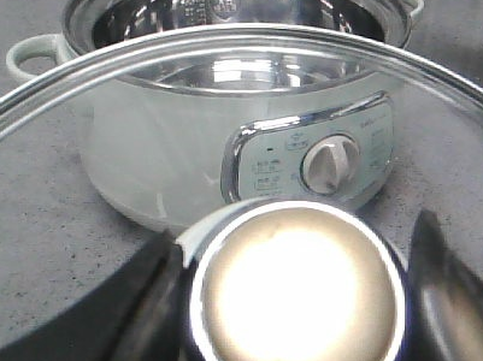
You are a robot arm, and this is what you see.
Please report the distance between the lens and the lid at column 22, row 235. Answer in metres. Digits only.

0.418

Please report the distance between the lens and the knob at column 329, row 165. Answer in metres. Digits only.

0.357

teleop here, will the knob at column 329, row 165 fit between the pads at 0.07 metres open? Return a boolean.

true

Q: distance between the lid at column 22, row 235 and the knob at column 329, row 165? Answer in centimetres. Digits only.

22.8

